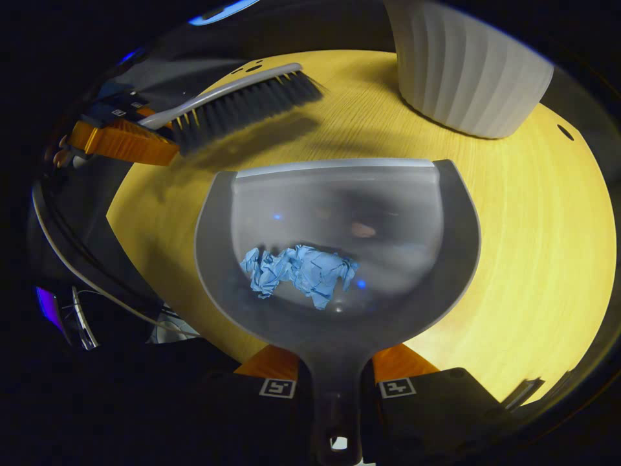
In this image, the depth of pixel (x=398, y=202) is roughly 142 millimeters.
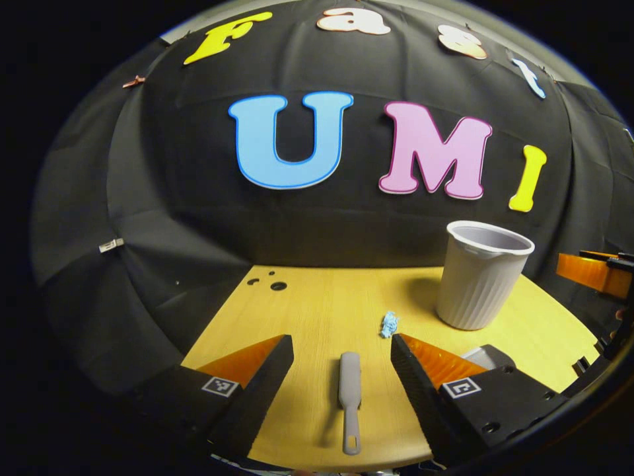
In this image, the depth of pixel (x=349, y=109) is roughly 478 millimeters.
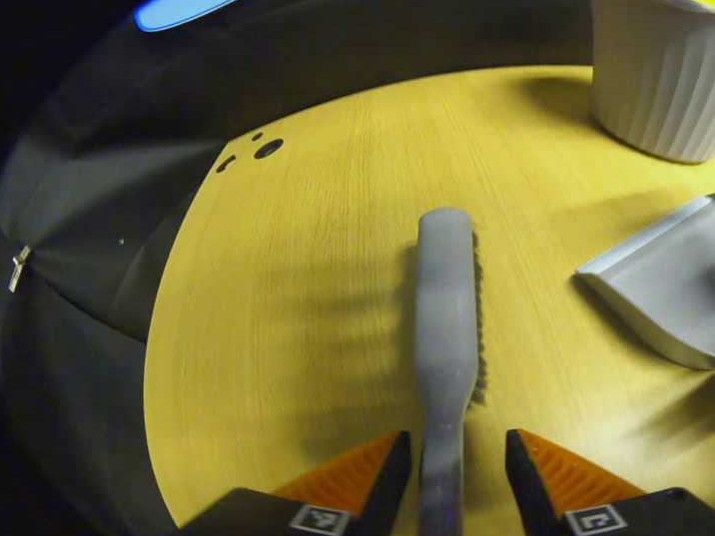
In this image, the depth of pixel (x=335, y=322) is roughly 245 millimeters.
